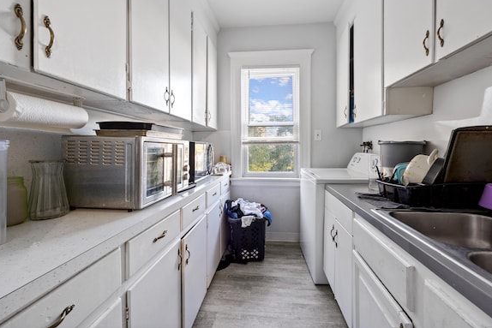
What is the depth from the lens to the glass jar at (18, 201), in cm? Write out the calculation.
Opposite edges: (17, 176), (17, 225)
Real span across the line of sight ≈ 17.3 cm
Span in the image = 225 − 176 = 49 px
Focal length ≈ 230 px
Distance from the camera = focal length × real span / span in the image = 230 × 17.3 / 49 = 81.2 cm
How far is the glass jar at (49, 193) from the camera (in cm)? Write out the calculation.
Opposite edges: (49, 160), (49, 219)
Real span across the line of sight ≈ 22.6 cm
Span in the image = 219 − 160 = 59 px
Distance from the camera = focal length × real span / span in the image = 230 × 22.6 / 59 = 88.1 cm
